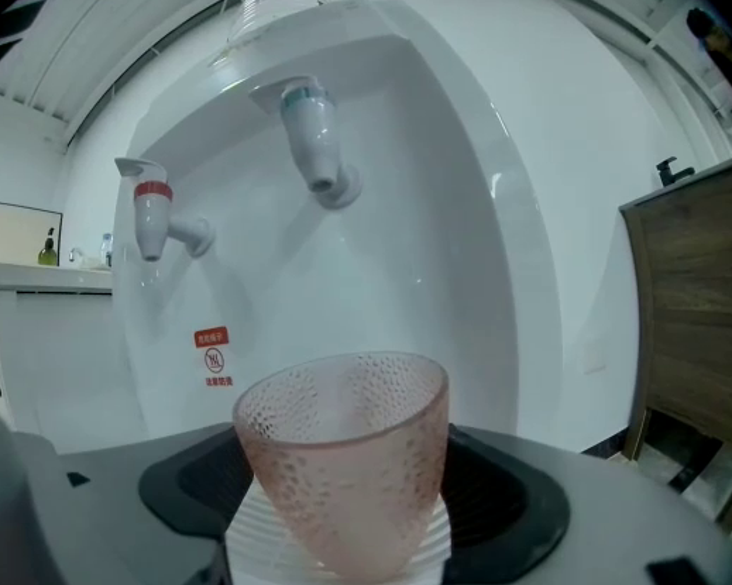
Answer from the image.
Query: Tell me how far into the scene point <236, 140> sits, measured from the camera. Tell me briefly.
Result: The depth is 13.6 cm.
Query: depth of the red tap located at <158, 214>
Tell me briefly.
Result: 8.9 cm from the camera.
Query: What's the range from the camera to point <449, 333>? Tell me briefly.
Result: I'd say 11.1 cm.
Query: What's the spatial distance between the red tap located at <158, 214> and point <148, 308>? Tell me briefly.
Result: Approximately 10.6 cm.
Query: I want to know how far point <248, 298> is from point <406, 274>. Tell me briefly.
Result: Somewhere around 10.0 cm.
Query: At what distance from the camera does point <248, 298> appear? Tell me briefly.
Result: That's 12.6 cm.
